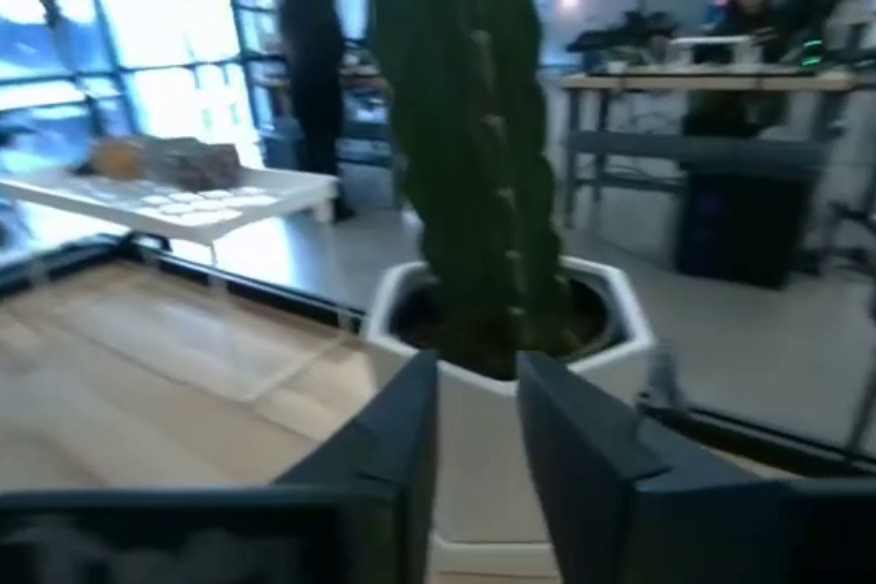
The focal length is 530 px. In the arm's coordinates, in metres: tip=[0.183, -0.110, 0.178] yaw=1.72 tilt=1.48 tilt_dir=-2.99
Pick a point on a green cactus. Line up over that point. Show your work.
Green cactus: at (453, 47)
Going straight down, the gripper lands: below the image
Gap right in the image ~ 0.000 m
Gap up in the image ~ 0.127 m
Image right, in the arm's axes = (cos(yaw), sin(yaw)) = (cos(1.72), sin(1.72)) = (-0.149, 0.989)
Image up, in the arm's axes = (-sin(yaw), cos(yaw)) = (-0.989, -0.149)
Move = gap right * image right + gap up * image up = 0.000 * (-0.149, 0.989) + 0.127 * (-0.989, -0.149) = (-0.126, -0.019) m
New position = tip + move = (0.183, -0.110) + (-0.126, -0.019) = (0.057, -0.129) m
Distance to move = sqrt((-0.126)**2 + (-0.019)**2) = 0.127 m
Already lined up (within 0.02 m)? 0.127 >= 0.02, so no
